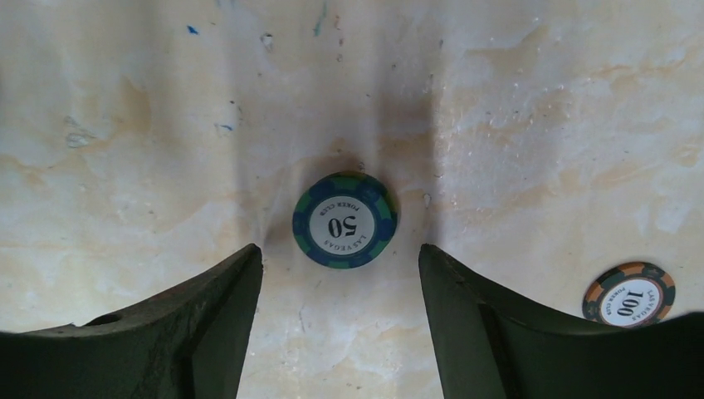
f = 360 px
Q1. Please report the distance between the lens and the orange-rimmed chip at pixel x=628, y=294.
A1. 16.4 centimetres

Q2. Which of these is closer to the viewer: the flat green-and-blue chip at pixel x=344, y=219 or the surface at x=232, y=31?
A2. the surface at x=232, y=31

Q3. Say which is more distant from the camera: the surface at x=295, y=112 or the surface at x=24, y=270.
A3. the surface at x=24, y=270

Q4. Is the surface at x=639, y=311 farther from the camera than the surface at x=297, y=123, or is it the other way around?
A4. the surface at x=639, y=311

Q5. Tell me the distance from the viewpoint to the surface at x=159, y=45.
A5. 12.5 centimetres

